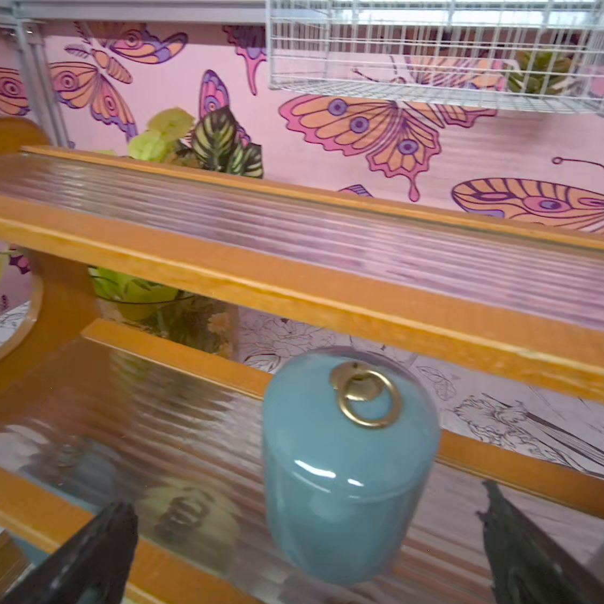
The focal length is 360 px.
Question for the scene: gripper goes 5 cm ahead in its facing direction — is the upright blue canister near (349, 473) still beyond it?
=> no
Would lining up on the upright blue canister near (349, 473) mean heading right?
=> yes
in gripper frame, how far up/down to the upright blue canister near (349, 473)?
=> down by 2.1 cm
